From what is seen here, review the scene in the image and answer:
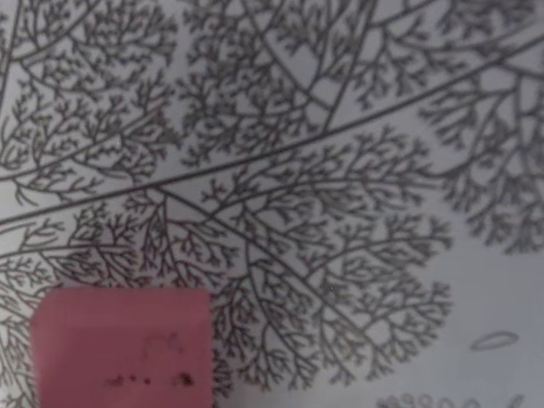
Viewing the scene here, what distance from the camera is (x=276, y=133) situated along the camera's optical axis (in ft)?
0.291

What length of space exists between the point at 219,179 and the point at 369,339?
37 mm

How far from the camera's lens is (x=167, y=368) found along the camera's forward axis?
0.244ft

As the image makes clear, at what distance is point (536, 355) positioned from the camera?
0.338ft

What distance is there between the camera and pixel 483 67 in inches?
3.60

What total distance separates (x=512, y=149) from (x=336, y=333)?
1.43 inches

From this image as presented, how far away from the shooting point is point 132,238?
0.088m

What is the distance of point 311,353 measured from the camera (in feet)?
0.320

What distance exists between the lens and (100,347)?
72mm

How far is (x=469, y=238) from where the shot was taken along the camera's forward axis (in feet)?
0.318

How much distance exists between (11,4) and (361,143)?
0.193ft

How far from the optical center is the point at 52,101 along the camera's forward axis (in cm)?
8.2

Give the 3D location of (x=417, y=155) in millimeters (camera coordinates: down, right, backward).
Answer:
(-6, 20, -93)

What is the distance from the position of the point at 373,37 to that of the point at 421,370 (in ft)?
0.173

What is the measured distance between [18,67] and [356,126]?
2.14 inches

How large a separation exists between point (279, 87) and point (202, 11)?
16mm

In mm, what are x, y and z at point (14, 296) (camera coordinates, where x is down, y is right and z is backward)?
(16, -47, -87)

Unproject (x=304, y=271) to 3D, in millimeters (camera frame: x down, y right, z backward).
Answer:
(11, 5, -94)
